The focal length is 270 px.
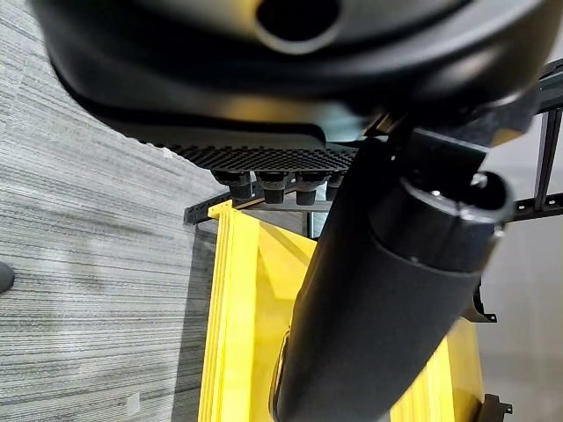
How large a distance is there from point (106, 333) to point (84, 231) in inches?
8.59

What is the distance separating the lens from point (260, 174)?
0.13m

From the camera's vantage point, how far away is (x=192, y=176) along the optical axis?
2.470ft

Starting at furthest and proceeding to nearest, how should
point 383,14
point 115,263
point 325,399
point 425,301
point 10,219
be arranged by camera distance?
point 115,263
point 10,219
point 325,399
point 425,301
point 383,14

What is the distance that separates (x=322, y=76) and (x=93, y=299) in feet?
2.22

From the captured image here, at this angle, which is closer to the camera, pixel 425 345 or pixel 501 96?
pixel 501 96

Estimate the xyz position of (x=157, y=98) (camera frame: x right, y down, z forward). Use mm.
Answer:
(-27, -24, 52)

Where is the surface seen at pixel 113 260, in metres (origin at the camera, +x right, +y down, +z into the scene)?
(-0.395, 0.087, 0.578)

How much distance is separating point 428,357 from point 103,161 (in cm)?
70.7

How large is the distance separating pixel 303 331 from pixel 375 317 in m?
0.02

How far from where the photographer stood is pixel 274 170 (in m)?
0.10

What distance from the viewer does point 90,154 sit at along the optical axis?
56.7 centimetres

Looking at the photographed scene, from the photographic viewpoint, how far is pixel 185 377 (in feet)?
2.20

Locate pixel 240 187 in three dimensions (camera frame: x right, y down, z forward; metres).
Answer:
(-0.030, -0.019, 0.150)

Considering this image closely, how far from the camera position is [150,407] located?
60.2 cm

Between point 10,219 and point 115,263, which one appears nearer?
point 10,219

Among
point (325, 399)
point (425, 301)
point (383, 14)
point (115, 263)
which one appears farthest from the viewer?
point (115, 263)

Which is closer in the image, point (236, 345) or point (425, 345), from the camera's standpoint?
point (425, 345)

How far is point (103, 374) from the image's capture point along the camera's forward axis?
21.27 inches

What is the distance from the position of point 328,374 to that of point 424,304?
0.04m

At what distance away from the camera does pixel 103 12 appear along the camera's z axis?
1.55 inches

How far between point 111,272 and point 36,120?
1.084 feet

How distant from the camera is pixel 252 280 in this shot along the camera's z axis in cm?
63.2
